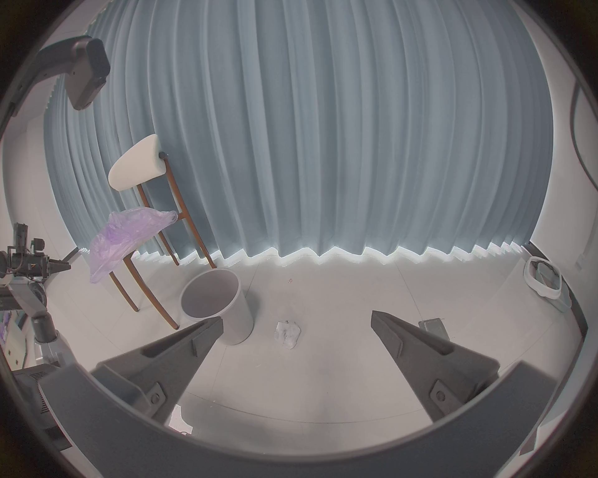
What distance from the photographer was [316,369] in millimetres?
465

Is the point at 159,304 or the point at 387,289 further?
the point at 387,289

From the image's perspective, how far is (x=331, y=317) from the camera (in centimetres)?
64.3

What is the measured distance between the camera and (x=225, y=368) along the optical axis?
0.469m

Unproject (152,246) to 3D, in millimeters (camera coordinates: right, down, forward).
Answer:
(-1180, 54, 1029)

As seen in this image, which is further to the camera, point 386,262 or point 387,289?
point 386,262

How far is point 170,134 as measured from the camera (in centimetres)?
59.5

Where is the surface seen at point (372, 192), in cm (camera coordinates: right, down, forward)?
(35.6, -22.9, 72.2)

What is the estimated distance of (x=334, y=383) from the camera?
16.38 inches

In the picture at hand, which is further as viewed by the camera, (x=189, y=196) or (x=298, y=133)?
(x=189, y=196)

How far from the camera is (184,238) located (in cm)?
96.4

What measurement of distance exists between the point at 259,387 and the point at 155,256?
1.344m

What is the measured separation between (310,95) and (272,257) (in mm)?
901

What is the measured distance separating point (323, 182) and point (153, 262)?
55.23 inches

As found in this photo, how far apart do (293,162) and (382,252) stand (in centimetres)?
72.7

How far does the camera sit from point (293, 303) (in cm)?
72.6

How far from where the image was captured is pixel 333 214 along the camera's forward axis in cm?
87.3

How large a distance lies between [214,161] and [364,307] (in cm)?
102.5

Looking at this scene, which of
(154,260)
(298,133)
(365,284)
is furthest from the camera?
(154,260)

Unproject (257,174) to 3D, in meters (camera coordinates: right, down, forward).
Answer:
(-0.211, -0.337, 0.782)

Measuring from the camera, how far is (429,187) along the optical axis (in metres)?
0.657

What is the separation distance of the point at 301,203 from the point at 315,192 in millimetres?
111

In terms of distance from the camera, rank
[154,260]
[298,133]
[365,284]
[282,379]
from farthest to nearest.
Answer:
[154,260], [365,284], [298,133], [282,379]
